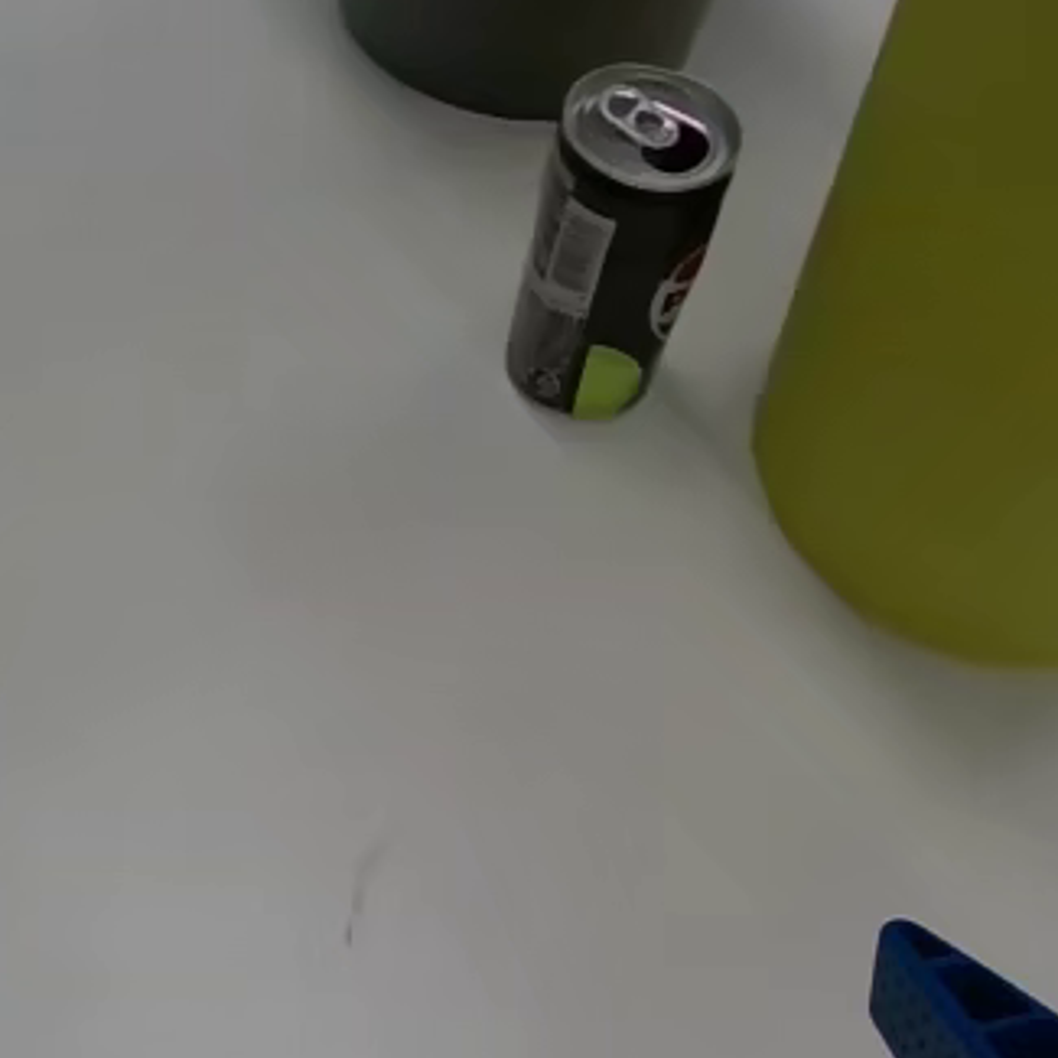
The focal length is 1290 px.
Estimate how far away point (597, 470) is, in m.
0.425
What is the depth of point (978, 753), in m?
0.384
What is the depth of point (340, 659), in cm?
37.5
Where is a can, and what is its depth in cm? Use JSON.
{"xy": [633, 187], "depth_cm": 35.1}
